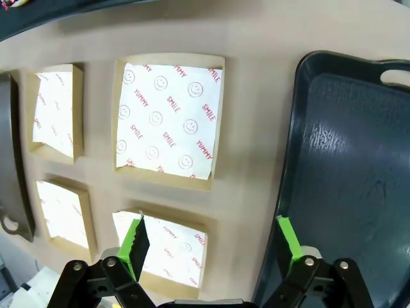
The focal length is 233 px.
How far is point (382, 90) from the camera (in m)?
0.20
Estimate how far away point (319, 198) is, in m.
0.25
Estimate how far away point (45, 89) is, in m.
0.31
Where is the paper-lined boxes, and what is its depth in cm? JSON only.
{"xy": [169, 118], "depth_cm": 27.4}
